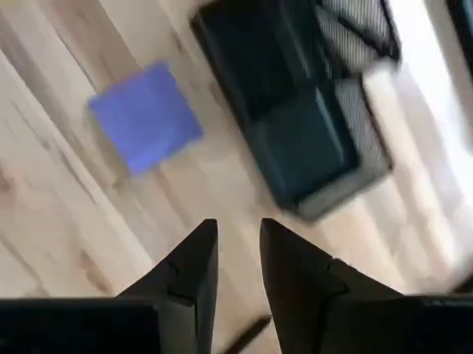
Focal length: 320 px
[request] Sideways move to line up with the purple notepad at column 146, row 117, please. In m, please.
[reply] left by 0.071 meters
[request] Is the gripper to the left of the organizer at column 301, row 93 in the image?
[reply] yes
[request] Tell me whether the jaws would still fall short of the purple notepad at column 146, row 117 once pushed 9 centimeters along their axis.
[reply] yes
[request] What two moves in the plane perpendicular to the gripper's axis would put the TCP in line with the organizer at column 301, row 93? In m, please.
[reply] right by 0.076 meters, up by 0.023 meters
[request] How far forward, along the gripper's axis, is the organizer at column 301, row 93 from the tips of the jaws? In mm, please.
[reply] 228 millimeters
